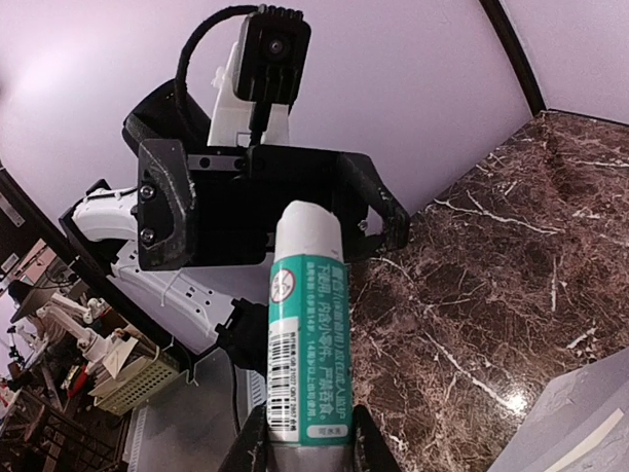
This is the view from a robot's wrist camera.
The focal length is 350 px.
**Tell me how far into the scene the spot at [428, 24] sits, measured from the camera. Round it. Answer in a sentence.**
Seen from the camera, the spot at [428, 24] lies at a depth of 59 centimeters.

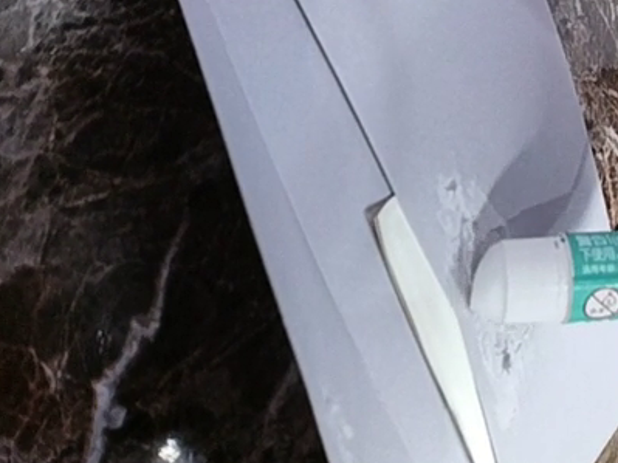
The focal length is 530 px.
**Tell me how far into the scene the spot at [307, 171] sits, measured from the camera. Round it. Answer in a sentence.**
Seen from the camera, the spot at [307, 171] lies at a depth of 10 centimeters.

